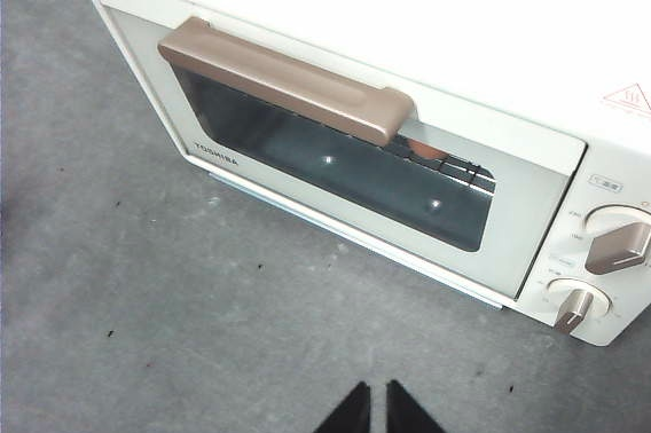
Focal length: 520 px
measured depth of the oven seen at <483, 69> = 23.0 cm.
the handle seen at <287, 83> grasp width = 2.4 cm.
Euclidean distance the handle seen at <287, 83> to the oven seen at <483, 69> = 9.4 cm.
